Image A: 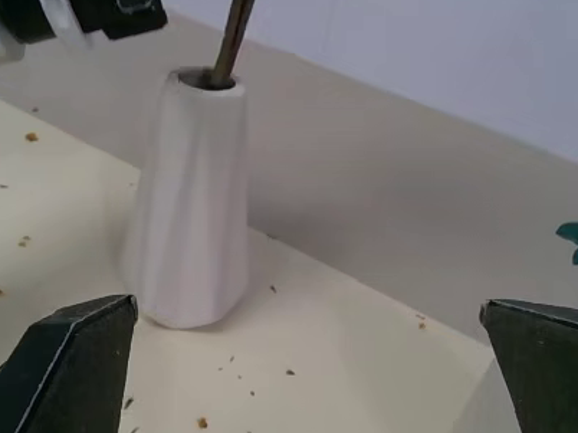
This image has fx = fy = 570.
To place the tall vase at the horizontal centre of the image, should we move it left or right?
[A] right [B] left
A
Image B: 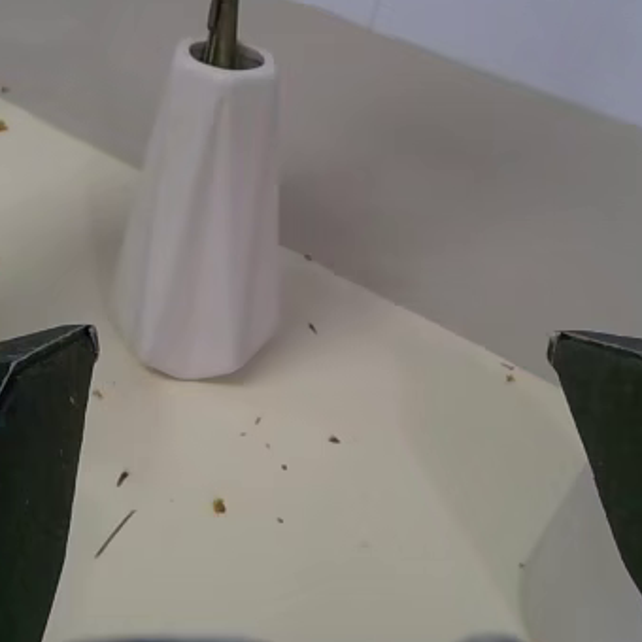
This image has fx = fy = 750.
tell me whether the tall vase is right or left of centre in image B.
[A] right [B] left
B
